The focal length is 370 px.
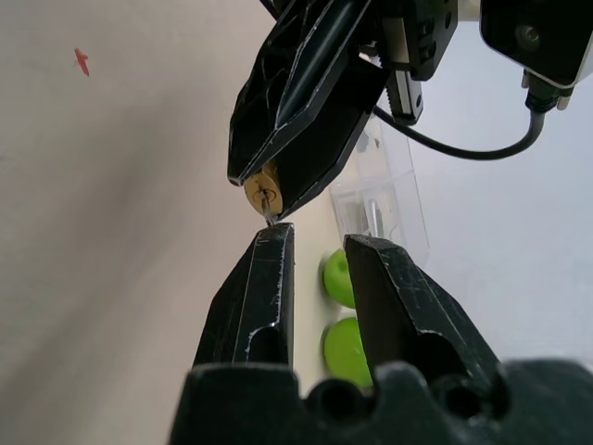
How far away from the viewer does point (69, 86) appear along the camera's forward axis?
0.642 ft

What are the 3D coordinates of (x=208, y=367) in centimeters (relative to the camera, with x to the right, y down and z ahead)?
(-1.4, 2.5, 6.2)

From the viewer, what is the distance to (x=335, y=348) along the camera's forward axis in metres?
0.413

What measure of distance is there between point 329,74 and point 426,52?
0.134 ft

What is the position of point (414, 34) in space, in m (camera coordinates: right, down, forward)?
(0.039, -0.059, 0.115)

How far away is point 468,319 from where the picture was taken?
0.066 meters

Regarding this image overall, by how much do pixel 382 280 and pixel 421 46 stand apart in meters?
0.086

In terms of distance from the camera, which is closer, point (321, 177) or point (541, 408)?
point (541, 408)

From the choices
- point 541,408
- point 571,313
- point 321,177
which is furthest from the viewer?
point 571,313

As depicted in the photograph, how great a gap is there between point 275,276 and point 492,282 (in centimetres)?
76.0

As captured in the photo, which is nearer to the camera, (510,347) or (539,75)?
(539,75)

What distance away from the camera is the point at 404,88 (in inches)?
5.78

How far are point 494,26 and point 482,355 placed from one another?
108 millimetres

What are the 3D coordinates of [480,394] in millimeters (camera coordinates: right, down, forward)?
(31, 29, 60)

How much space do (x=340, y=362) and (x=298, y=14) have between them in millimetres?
376

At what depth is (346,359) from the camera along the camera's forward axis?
1.318 feet

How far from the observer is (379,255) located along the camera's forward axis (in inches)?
3.07

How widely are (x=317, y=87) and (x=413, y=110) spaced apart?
0.074 metres

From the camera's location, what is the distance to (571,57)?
4.73 inches

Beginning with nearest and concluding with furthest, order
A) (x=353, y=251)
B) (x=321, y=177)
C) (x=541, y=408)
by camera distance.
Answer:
(x=541, y=408) → (x=353, y=251) → (x=321, y=177)

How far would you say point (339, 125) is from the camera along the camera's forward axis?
140 mm

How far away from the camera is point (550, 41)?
0.118 metres
